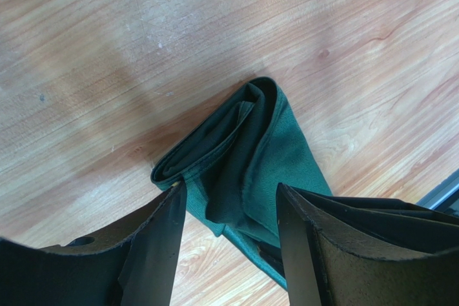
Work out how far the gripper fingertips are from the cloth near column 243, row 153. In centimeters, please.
Around 2.4 centimeters to the cloth.
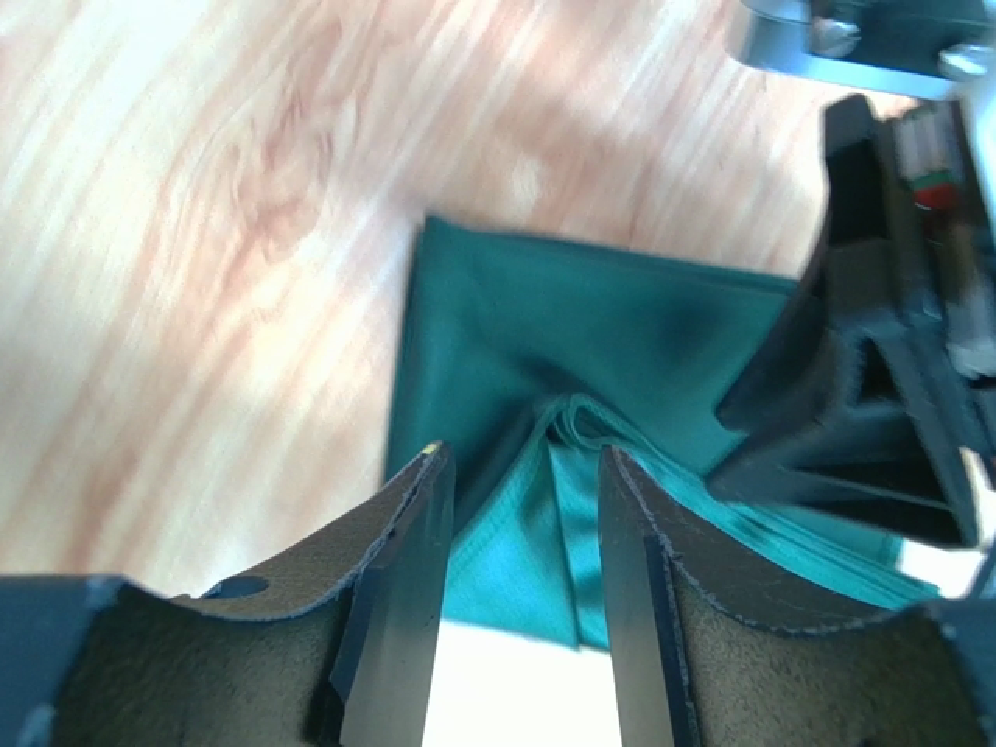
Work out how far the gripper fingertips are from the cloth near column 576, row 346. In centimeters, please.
Around 11.7 centimeters to the cloth.
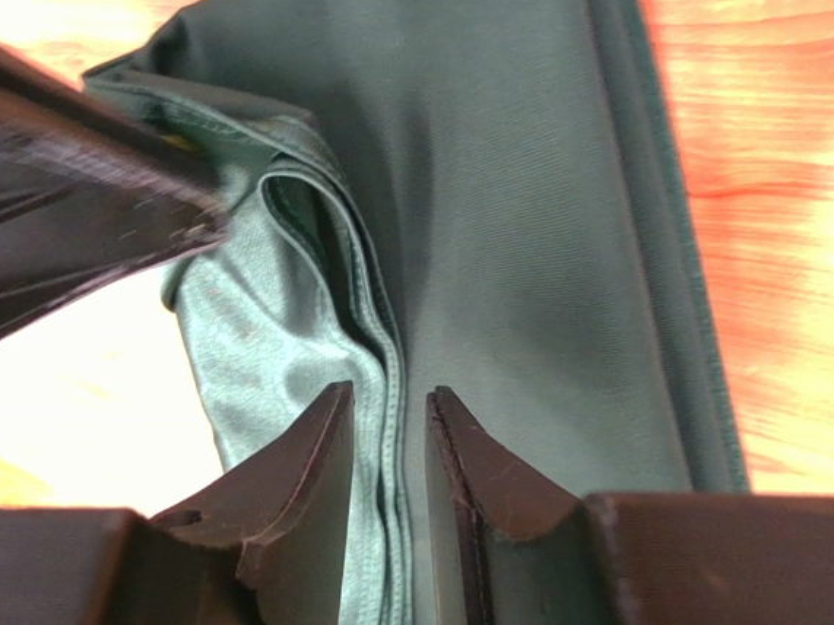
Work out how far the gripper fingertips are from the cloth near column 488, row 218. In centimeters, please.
Around 5.1 centimeters to the cloth.
